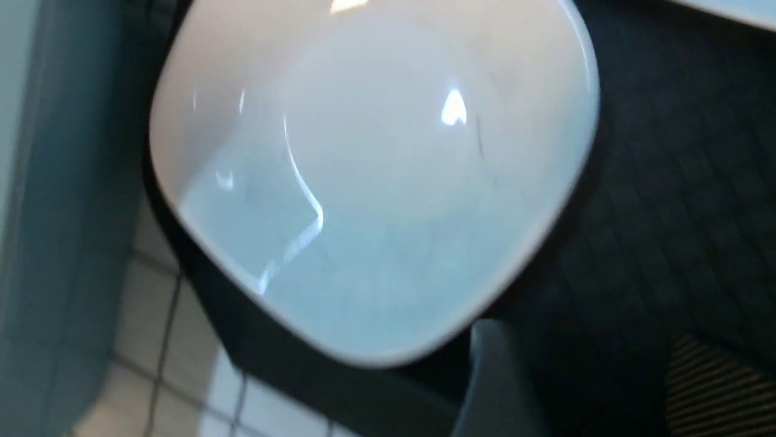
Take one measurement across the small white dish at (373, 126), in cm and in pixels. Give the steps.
Physical size ≈ 12.2 cm
Edge pixels: (159, 183), (575, 183)
Size in the image = 575 - 159 = 416 px
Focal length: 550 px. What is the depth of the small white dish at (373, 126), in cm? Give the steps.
Depth = focal length × physical size / size in the image = 550 × 12.2 / 416 = 16.1 cm
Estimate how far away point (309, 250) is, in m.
0.177
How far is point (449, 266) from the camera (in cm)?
16.4
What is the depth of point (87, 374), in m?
0.216
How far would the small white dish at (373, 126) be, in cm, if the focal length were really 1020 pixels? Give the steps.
Depth = focal length × physical size / size in the image = 1020 × 12.2 / 416 = 29.9 cm
